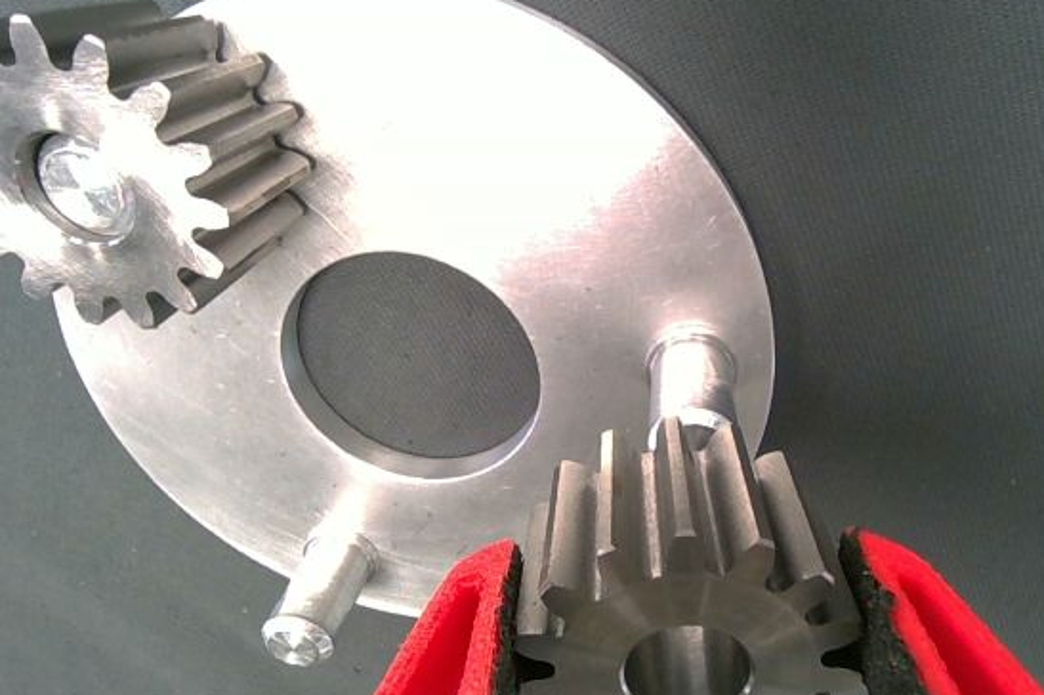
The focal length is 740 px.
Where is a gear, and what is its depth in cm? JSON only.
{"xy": [146, 172], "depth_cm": 9.0}
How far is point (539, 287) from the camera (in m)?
0.126
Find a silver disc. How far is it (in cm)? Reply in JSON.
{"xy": [481, 144], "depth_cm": 11.5}
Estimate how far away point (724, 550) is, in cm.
8.0
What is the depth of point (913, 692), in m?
0.071
